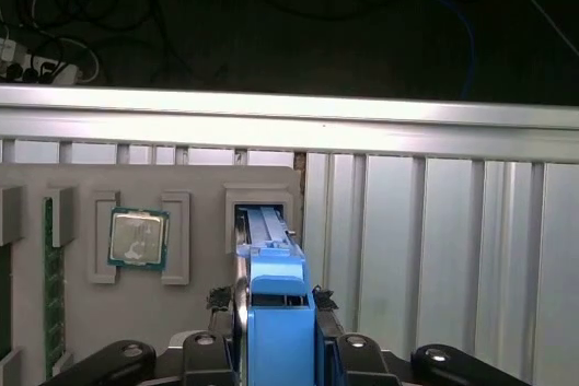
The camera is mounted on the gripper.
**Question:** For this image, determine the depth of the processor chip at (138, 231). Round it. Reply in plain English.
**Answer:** The distance from the camera to the processor chip at (138, 231) is 27 centimeters.

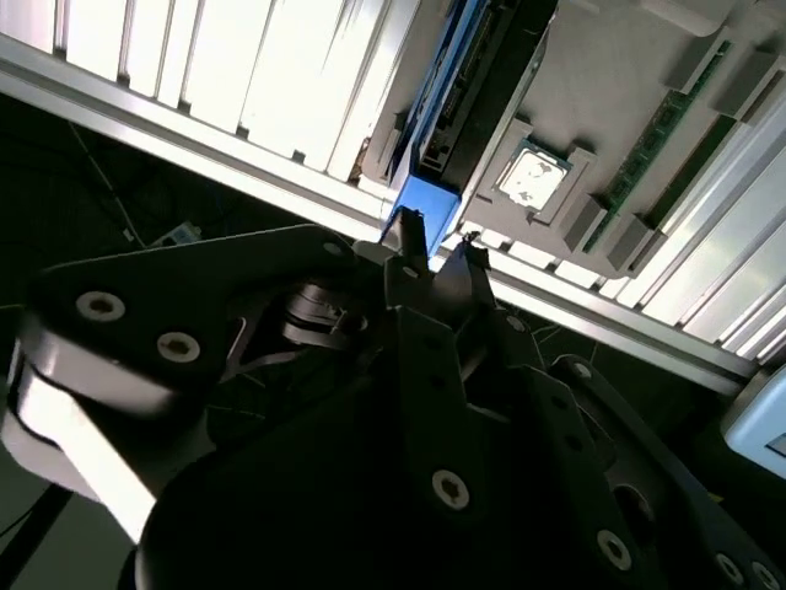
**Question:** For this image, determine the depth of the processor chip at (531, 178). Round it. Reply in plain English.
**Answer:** The distance from the camera to the processor chip at (531, 178) is 31 centimeters.

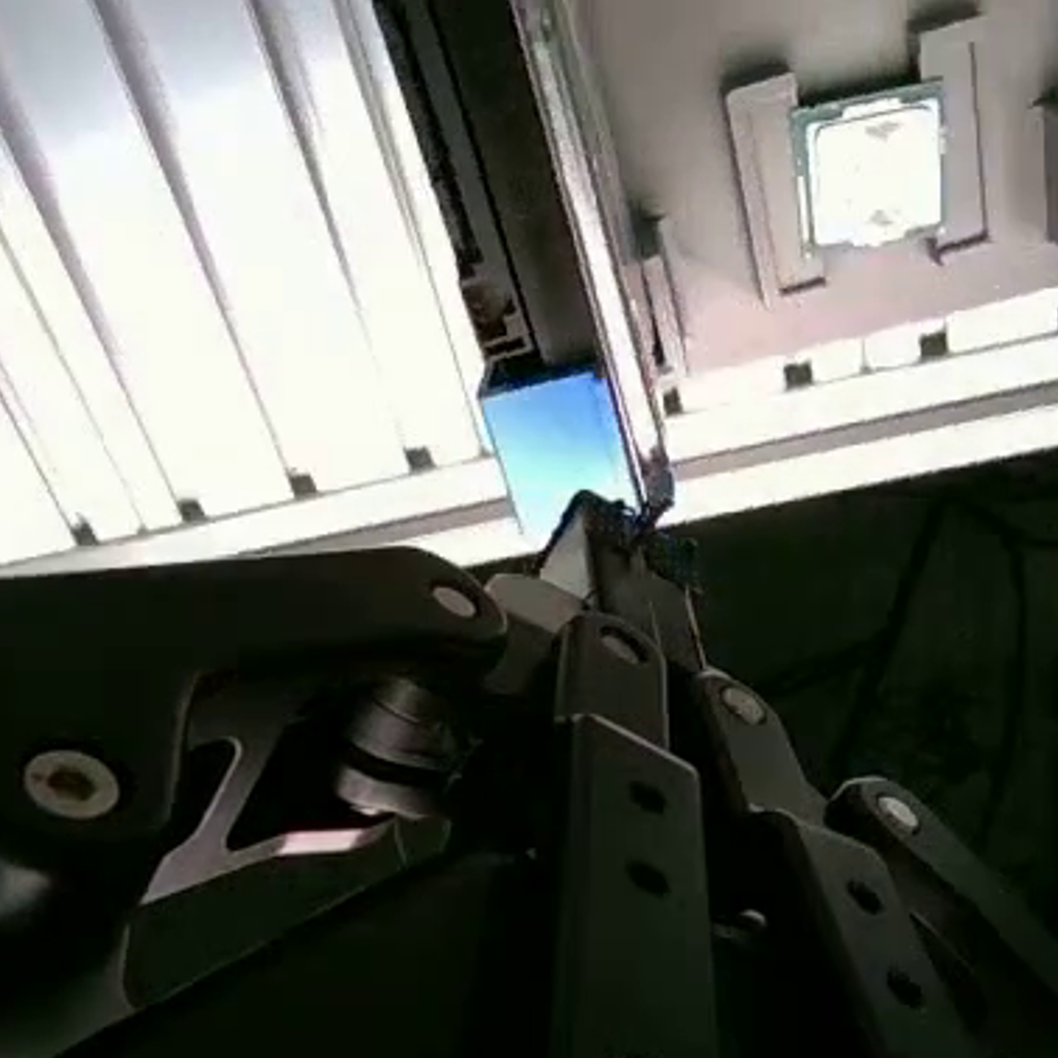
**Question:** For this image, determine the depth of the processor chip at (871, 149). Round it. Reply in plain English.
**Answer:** The distance from the camera to the processor chip at (871, 149) is 28 centimeters.

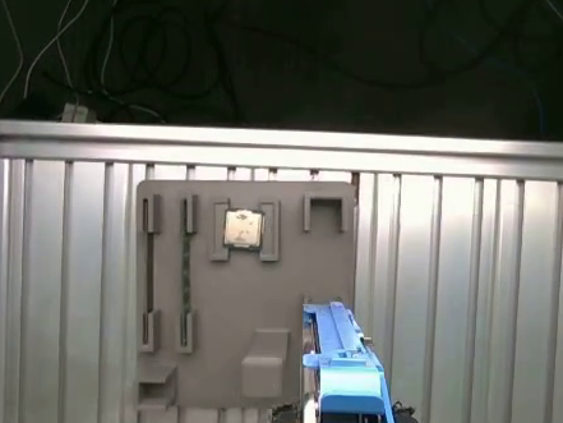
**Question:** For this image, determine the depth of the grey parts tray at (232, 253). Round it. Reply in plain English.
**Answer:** The distance from the camera to the grey parts tray at (232, 253) is 48 centimeters.

